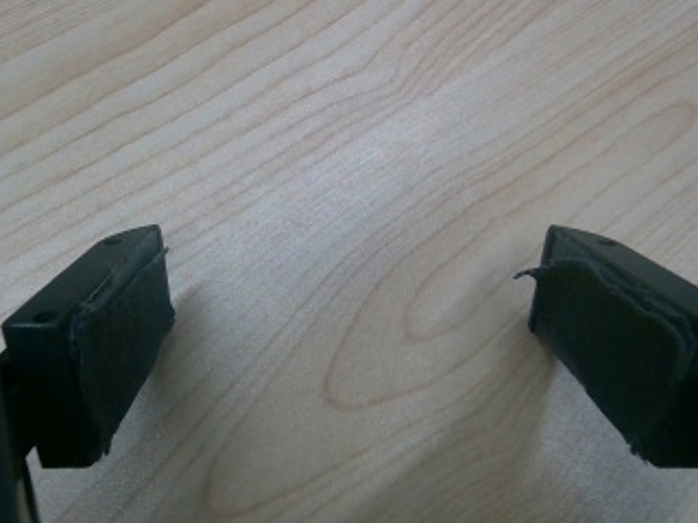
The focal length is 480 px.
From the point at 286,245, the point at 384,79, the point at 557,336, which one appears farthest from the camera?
the point at 384,79

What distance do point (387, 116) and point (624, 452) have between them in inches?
3.69

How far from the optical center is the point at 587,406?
0.326 feet

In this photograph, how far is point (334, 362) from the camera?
0.10 meters

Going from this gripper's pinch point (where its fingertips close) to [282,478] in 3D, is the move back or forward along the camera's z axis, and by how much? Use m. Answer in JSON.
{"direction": "back", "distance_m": 0.023}

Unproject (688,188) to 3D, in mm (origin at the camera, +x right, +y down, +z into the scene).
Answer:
(85, -18, 124)

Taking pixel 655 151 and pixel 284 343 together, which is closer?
pixel 284 343

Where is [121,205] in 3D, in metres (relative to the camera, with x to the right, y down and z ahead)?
(-0.056, -0.014, 0.112)

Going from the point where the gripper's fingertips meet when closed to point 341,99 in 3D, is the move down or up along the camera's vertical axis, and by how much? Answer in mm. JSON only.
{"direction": "up", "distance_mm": 47}

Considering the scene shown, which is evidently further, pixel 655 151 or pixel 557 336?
pixel 655 151

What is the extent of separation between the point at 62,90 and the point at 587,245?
13.6 centimetres

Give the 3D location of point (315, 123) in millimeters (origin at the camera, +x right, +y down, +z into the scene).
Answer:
(-9, -37, 126)

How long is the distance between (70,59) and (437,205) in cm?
11.2

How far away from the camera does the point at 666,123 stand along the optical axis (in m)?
0.13

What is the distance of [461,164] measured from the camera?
0.12 meters

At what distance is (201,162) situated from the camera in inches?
4.66

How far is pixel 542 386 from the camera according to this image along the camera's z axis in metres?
0.10

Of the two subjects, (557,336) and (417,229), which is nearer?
(557,336)

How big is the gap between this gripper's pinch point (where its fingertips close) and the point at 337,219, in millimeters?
13

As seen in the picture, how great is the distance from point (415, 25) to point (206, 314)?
0.348 feet

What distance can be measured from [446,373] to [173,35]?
4.78 inches

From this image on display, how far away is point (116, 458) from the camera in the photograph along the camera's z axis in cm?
8.8

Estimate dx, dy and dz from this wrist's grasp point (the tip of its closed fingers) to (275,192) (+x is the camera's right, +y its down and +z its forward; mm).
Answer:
(-20, -19, 4)

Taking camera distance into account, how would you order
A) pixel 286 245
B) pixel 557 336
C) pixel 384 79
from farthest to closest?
pixel 384 79 → pixel 286 245 → pixel 557 336

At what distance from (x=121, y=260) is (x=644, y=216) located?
0.12 m

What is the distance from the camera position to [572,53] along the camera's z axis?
0.465 feet

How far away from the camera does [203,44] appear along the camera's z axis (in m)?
0.14
